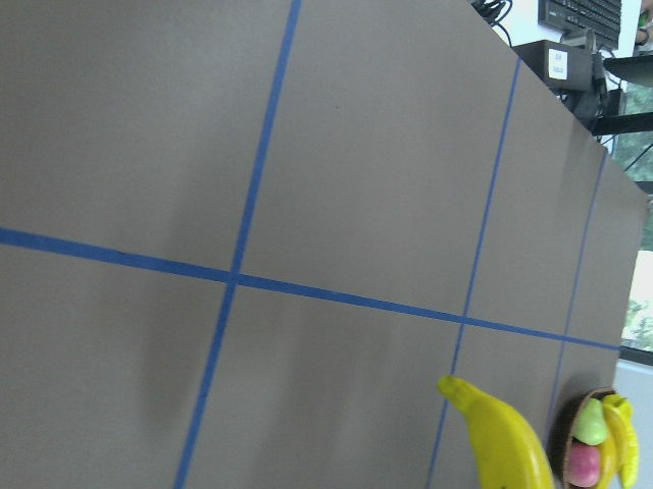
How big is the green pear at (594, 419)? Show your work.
Real size ≈ 9.0 cm
Edge pixels: (586, 444), (600, 403)
Size in pixels = √((600 - 586)² + (444 - 403)²) = 43 px
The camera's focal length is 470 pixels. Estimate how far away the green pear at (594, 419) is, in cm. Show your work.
Distance = focal length · real size / size in pixels = 470 · 9.0 / 43 = 98.4 cm
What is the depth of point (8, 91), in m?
0.288
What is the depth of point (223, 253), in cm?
40.1
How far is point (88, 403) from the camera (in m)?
0.338
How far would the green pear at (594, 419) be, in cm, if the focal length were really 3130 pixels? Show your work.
Distance = focal length · real size / size in pixels = 3130 · 9.0 / 43 = 655.1 cm
